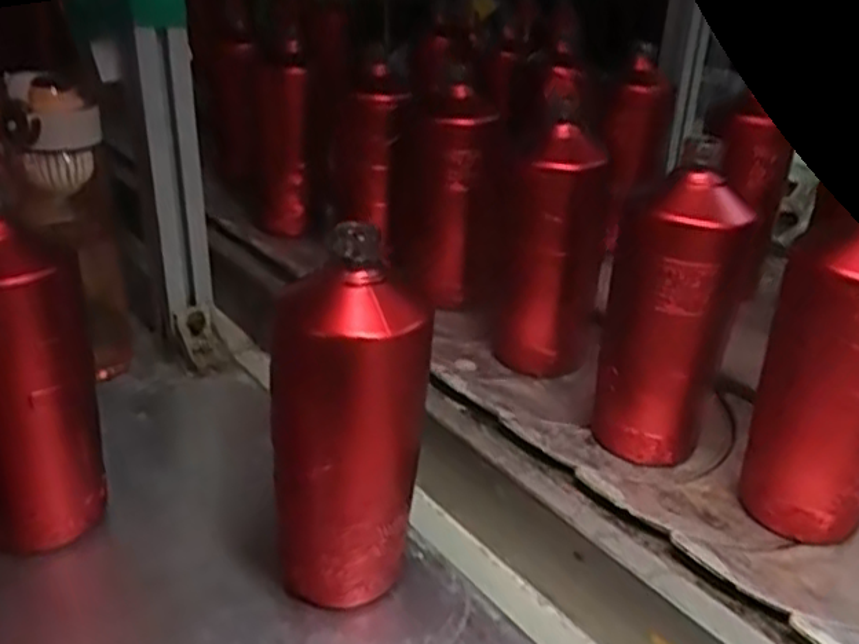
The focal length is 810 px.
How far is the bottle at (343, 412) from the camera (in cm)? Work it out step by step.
Endpoints: (368, 222), (325, 608)
Actual span ≈ 21.0 cm
Span in the image = √((368 - 325)² + (608 - 222)²) = 388 px
Depth = focal length × actual span / span in the image = 810 × 21.0 / 388 = 43.8 cm
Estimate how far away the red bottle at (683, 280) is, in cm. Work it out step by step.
Endpoints: (706, 137), (634, 463)
Actual span ≈ 21.5 cm
Span in the image = √((706 - 634)² + (463 - 137)²) = 334 px
Depth = focal length × actual span / span in the image = 810 × 21.5 / 334 = 52.1 cm
